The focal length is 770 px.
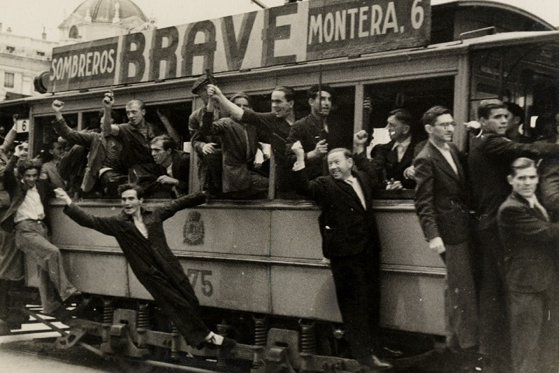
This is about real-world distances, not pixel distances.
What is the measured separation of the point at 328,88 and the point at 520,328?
259cm

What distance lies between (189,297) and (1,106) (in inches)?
183

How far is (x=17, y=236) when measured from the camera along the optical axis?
9102 mm

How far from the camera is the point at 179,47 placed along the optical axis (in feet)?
26.4

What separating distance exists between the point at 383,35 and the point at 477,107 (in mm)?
1106

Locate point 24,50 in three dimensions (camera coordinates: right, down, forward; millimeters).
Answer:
(-3711, -1986, 11242)

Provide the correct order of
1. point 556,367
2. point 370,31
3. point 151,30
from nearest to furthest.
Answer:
1. point 556,367
2. point 370,31
3. point 151,30

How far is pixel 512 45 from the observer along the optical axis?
574cm

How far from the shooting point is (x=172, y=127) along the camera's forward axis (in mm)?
8352

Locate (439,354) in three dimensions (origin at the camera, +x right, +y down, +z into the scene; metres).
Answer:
(1.28, 1.35, 6.21)

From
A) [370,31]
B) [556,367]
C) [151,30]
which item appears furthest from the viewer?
[151,30]

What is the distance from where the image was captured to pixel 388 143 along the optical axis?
6.61 metres

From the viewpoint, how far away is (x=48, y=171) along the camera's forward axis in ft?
30.4

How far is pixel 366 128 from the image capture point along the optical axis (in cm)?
660

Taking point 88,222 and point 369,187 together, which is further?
point 88,222

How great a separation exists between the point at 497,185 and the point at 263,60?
8.82 feet

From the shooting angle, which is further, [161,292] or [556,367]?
[161,292]

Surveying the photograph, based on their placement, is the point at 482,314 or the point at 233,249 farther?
the point at 233,249

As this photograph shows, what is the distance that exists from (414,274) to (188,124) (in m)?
3.27

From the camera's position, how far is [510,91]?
632 centimetres

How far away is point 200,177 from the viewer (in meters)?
7.71

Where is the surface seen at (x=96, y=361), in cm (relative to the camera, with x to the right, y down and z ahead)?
(-216, 206, 911)

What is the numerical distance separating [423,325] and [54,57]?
5882 millimetres
